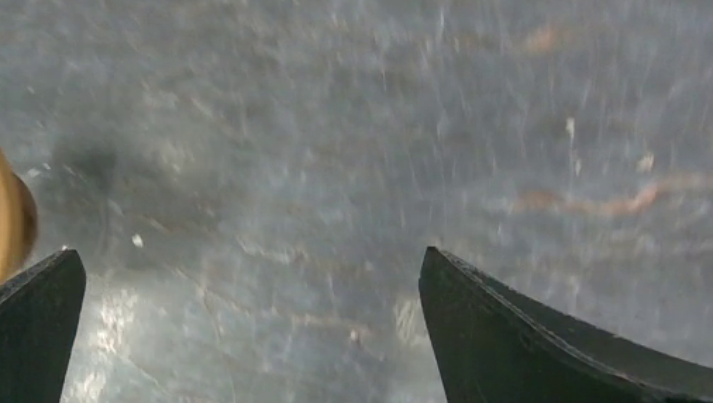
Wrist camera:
Looking at this photo, would you say the point at (x=547, y=3) is nearer to the camera than the point at (x=481, y=313)?
(A) No
(B) Yes
Answer: A
Depth order question: does the point at (x=143, y=323) come after the point at (x=16, y=264) going away from the camera?
(A) Yes
(B) No
Answer: A
What depth does the camera see the point at (x=37, y=16) at?
(A) 206 mm
(B) 408 mm
Answer: B
What's the depth to the point at (x=660, y=120)?
(A) 397 mm
(B) 201 mm
Answer: A
So how far away from us is the point at (x=691, y=310) in this picture?
(A) 843 mm
(B) 1805 mm
(C) 393 mm
(D) 3866 mm
Answer: C
